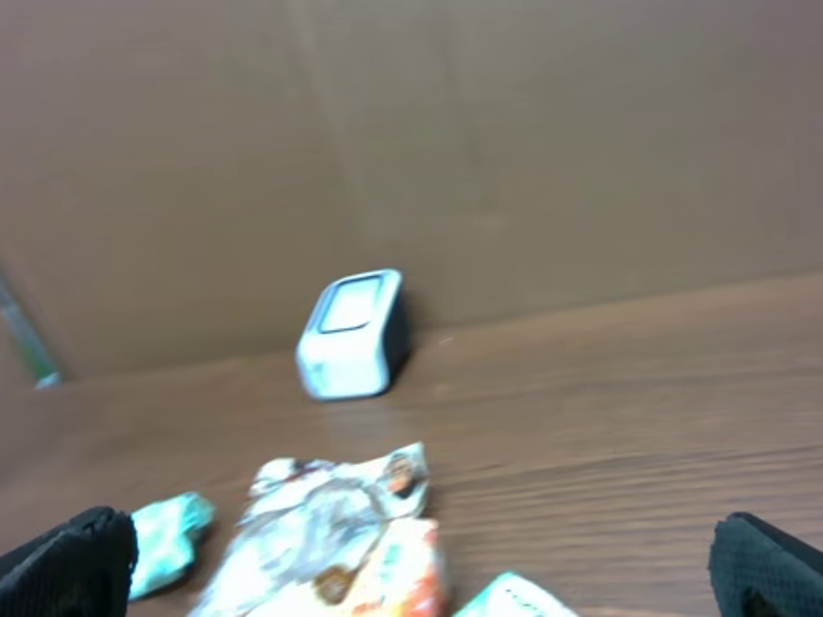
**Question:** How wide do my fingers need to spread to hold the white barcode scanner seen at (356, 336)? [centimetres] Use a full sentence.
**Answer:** The white barcode scanner seen at (356, 336) is roughly 11.6 cm across.

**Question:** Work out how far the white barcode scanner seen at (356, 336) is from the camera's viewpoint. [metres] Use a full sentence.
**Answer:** The estimated depth of the white barcode scanner seen at (356, 336) from the camera is 0.573 m.

